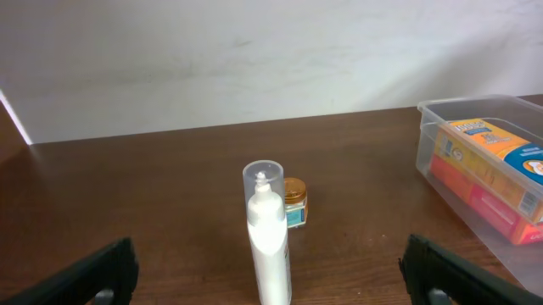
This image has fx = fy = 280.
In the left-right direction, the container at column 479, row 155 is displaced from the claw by 21 cm to the right.
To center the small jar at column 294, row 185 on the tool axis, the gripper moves 3 cm to the right and 10 cm down.
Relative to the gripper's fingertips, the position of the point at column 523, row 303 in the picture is lower.
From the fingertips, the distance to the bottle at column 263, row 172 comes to 10 cm.
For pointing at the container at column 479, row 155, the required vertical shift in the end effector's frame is down.
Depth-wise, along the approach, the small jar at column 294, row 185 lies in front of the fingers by 20 cm.
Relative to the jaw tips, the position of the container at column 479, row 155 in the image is higher.
